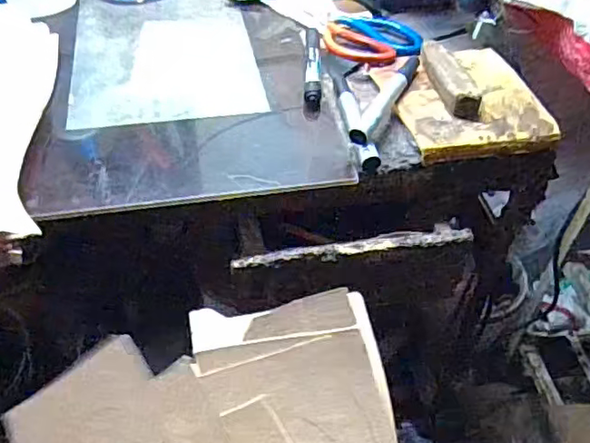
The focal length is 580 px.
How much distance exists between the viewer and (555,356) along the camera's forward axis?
39.23 inches

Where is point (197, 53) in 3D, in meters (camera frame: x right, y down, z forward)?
(-0.105, -0.181, 0.621)

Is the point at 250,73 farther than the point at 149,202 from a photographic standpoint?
Yes

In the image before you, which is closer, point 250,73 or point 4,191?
point 4,191

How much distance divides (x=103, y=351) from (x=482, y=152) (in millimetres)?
358

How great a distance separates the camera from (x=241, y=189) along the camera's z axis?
47.3cm

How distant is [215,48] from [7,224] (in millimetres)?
318

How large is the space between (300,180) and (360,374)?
0.653 ft

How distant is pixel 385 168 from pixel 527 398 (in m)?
0.658

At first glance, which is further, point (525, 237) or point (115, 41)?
point (525, 237)

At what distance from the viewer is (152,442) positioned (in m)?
0.326

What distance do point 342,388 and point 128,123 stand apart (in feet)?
1.083

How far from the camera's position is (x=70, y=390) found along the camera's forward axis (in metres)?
0.348

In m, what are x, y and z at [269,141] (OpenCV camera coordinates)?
(-0.023, -0.073, 0.521)

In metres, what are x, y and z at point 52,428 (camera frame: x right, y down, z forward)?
(-0.146, 0.125, 0.347)

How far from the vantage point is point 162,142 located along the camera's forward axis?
513mm

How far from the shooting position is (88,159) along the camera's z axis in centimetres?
48.7

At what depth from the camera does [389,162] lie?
51.2cm

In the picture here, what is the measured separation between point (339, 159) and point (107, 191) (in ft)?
0.643

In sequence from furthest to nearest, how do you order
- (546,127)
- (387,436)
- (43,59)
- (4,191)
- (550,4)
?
(550,4) > (43,59) > (546,127) > (4,191) > (387,436)

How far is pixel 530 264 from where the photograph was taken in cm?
98.2

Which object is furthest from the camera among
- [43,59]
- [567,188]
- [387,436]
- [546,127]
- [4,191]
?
[567,188]

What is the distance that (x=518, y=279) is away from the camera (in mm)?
1002
